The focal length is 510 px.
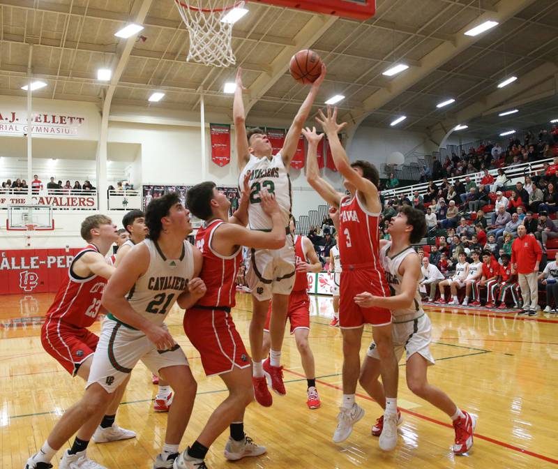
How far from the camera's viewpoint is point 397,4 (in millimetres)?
16234

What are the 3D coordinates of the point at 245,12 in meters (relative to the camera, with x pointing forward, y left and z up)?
(14.51, 0.97, 6.35)

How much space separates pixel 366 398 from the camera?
5.05 m

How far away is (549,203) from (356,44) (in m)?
8.90

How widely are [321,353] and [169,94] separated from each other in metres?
17.6

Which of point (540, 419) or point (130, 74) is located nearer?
point (540, 419)

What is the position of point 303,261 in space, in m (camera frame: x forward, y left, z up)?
(6.17, -0.29, -0.33)

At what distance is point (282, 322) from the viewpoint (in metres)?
4.47

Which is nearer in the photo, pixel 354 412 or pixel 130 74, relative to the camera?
pixel 354 412

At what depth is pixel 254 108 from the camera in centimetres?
2417

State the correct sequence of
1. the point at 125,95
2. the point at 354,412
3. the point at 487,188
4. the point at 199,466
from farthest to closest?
the point at 125,95
the point at 487,188
the point at 354,412
the point at 199,466

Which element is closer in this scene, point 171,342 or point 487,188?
point 171,342

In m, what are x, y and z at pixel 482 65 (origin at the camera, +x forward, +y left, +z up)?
(21.41, -8.58, 7.10)

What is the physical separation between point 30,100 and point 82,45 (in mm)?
3410

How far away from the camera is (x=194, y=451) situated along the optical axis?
3078 millimetres

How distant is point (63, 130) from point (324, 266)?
12.6 meters

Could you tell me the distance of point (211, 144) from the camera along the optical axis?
24.2 metres

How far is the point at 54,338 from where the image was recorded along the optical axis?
3834 millimetres

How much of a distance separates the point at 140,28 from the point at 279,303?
1376 centimetres

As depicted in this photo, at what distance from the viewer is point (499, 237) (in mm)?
13797

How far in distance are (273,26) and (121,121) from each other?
29.8 ft

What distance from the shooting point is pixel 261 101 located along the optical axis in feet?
76.2

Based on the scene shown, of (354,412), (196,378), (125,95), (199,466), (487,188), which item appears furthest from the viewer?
(125,95)
